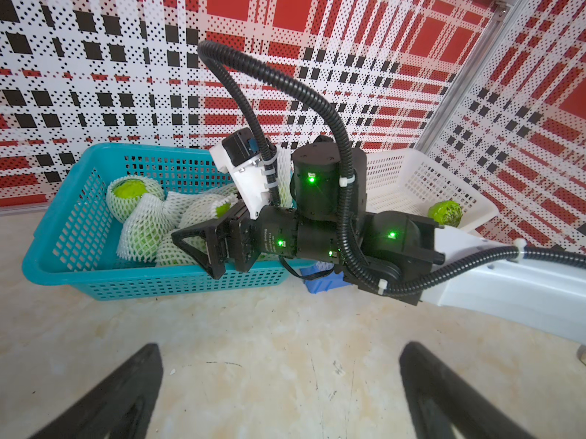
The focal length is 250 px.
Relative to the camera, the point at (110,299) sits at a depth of 13.1 in.
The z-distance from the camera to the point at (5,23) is 11.3 in.
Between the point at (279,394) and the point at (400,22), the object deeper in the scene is the point at (400,22).
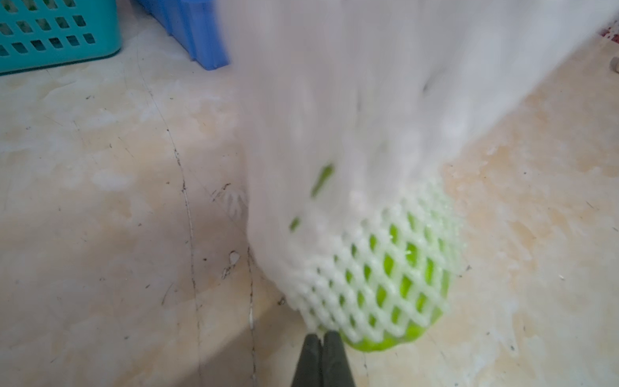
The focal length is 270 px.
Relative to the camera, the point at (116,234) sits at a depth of 6.0 in.
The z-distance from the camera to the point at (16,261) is 5.5 in.
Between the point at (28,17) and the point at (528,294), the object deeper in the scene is the point at (28,17).
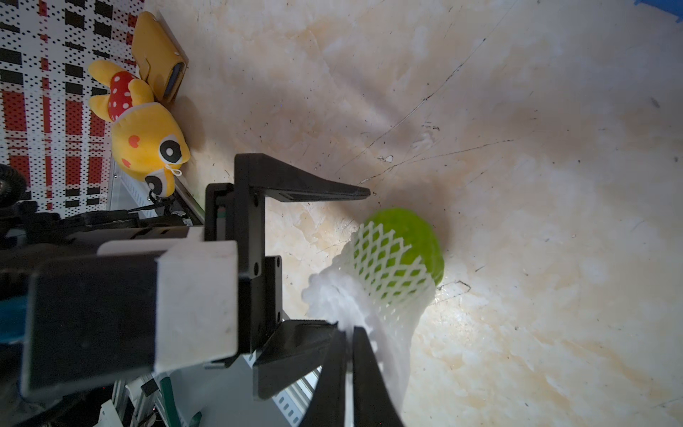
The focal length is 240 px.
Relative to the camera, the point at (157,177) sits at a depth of 14.3 in.
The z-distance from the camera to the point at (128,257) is 2.6 in.
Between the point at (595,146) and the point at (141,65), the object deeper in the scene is the point at (141,65).
